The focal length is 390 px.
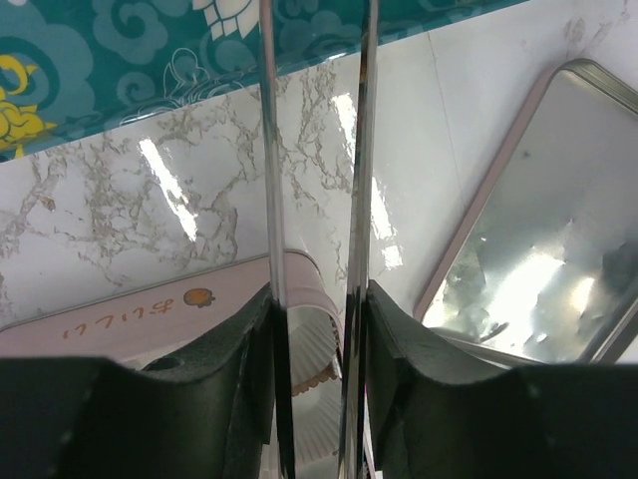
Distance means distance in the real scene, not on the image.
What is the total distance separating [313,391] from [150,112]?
0.186 meters

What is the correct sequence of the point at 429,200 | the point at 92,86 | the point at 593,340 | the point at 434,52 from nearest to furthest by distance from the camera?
the point at 92,86 < the point at 434,52 < the point at 429,200 < the point at 593,340

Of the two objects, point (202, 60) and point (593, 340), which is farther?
point (593, 340)

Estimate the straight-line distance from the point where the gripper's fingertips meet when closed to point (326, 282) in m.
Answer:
0.082

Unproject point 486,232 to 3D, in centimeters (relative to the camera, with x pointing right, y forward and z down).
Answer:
(10.0, 24.1, -0.5)

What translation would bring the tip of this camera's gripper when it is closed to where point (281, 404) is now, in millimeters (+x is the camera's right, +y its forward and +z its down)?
(-11, -33, 31)

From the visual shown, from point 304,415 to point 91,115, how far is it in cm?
20.7

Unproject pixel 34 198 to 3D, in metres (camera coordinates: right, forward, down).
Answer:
(-0.137, 0.181, -0.020)

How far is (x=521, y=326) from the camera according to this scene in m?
0.277

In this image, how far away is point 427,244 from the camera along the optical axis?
236 mm

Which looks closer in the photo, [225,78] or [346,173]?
[225,78]

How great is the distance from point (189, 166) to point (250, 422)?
0.145 metres

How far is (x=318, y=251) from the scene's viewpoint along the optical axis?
0.731 ft

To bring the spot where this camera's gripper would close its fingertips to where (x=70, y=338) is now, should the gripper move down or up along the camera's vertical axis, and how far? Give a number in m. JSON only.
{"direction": "down", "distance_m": 0.027}

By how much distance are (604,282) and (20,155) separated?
35.6 centimetres

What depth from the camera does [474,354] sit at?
271mm

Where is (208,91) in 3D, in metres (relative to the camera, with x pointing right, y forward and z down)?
(-0.050, 0.166, -0.064)

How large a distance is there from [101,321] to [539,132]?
256mm

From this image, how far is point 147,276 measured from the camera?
20.7 centimetres

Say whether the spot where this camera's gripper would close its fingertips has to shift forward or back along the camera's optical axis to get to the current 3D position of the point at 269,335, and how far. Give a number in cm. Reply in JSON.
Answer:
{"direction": "back", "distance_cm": 4.7}

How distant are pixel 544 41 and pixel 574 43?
0.019 m

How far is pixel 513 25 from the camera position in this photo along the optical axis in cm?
19.9

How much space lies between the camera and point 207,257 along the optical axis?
0.210 metres

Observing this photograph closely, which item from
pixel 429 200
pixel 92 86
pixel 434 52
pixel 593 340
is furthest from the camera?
pixel 593 340

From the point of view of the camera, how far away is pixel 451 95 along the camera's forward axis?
0.674ft

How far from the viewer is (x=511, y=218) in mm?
241

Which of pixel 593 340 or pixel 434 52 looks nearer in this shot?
pixel 434 52
